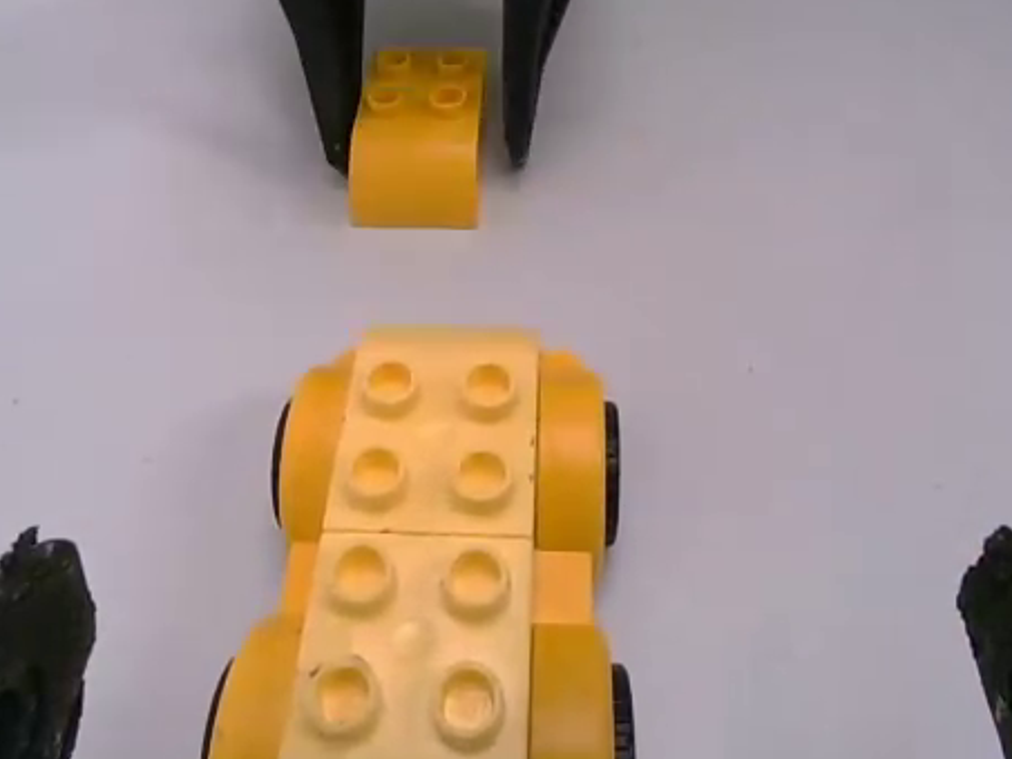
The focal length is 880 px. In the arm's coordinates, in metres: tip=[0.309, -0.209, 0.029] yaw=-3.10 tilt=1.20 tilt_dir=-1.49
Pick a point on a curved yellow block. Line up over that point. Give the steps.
Curved yellow block: pixel (255, 695)
Spot straight below the gripper: (528, 678)
Offset right in the picture ≈ -0.039 m
Offset up in the picture ≈ 0.000 m
Picture right, in the arm's axes = (cos(yaw), sin(yaw)) = (cos(-3.10), sin(-3.10)) = (-0.999, -0.042)
Picture up, in the arm's axes = (-sin(yaw), cos(yaw)) = (0.042, -0.999)
Move = offset right * picture right + offset up * picture up = -0.039 * (-0.999, -0.042) + 0.000 * (0.042, -0.999) = (0.039, 0.002) m
New position = tip + move = (0.309, -0.209) + (0.039, 0.002) = (0.348, -0.207) m
Distance to move = sqrt(0.039^2 + 0.002^2) = 0.039 m
Already lined up (within 0.02 m)? 0.039 >= 0.02, so no
